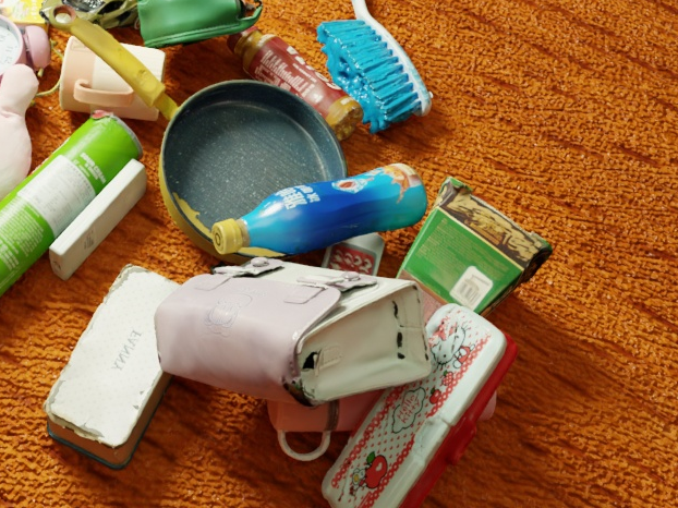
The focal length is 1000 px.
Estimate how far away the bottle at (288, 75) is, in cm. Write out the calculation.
Edge pixels: (233, 34), (358, 123)
Real size across the view ≈ 17.2 cm
Apparent size = √((358 - 233)² + (123 - 34)²) = 153 px
Depth = focal length · real size / apparent size = 1000 · 17.2 / 153 = 112.4 cm
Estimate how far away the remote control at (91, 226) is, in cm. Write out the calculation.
Edge pixels: (144, 168), (52, 270)
Real size across the view ≈ 13.8 cm
Apparent size = √((144 - 52)² + (270 - 168)²) = 137 px
Depth = focal length · real size / apparent size = 1000 · 13.8 / 137 = 100.7 cm
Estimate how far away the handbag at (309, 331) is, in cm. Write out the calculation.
Edge pixels: (155, 312), (430, 355)
Real size across the view ≈ 23.4 cm
Apparent size = √((430 - 155)² + (355 - 312)²) = 278 px
Depth = focal length · real size / apparent size = 1000 · 23.4 / 278 = 84.2 cm
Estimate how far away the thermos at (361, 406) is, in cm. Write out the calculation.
Edge pixels: (275, 432), (494, 414)
Real size across the view ≈ 19.7 cm
Apparent size = √((494 - 275)² + (432 - 414)²) = 220 px
Depth = focal length · real size / apparent size = 1000 · 19.7 / 220 = 89.5 cm
